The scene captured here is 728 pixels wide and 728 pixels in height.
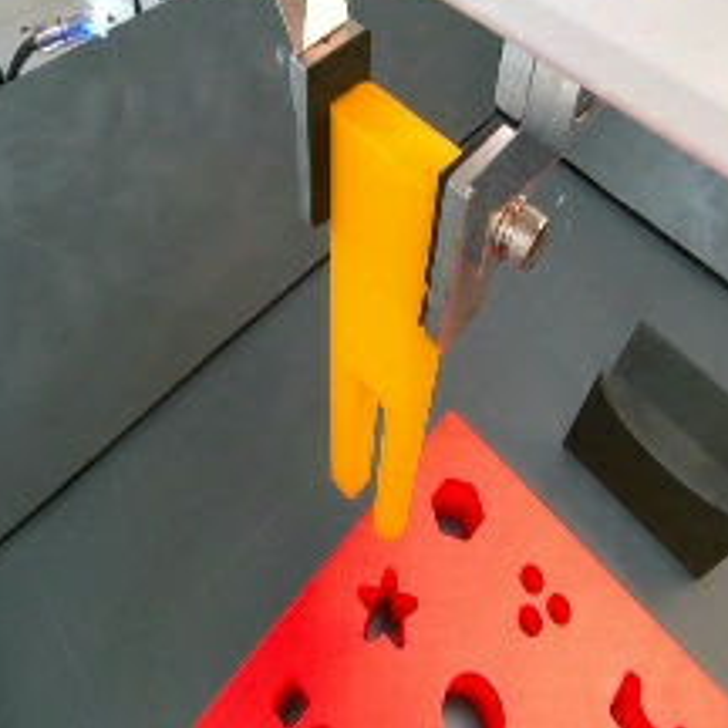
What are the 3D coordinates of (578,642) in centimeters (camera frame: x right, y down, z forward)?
(13.0, 12.7, 32.1)

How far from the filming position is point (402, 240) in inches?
5.82

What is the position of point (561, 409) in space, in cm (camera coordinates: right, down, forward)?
(16.9, 2.9, 45.4)

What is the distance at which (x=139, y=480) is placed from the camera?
41.1 centimetres

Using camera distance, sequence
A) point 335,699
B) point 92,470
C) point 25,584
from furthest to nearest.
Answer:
1. point 92,470
2. point 25,584
3. point 335,699

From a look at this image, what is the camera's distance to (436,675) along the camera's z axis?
0.310 meters

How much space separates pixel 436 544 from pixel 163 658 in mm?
193

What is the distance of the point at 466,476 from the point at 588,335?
0.200 metres

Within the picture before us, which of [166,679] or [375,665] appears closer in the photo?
[375,665]

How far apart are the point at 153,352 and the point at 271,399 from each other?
10.1cm

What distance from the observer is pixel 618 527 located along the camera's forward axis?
0.409m

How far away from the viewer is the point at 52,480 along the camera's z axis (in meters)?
0.396

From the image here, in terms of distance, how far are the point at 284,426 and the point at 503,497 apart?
180 mm

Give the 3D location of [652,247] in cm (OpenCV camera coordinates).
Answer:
(29.7, -9.0, 54.4)

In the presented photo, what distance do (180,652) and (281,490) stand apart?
0.110 m

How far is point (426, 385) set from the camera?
18.6cm

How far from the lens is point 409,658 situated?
314 mm

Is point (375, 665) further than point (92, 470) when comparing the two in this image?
No

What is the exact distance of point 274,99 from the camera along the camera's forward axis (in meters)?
0.473

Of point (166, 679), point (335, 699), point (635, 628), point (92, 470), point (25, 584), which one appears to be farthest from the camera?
point (92, 470)

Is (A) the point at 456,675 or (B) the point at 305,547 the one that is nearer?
(A) the point at 456,675

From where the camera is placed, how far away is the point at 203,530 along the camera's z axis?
1.295 feet

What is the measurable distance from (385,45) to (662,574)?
1.441 ft
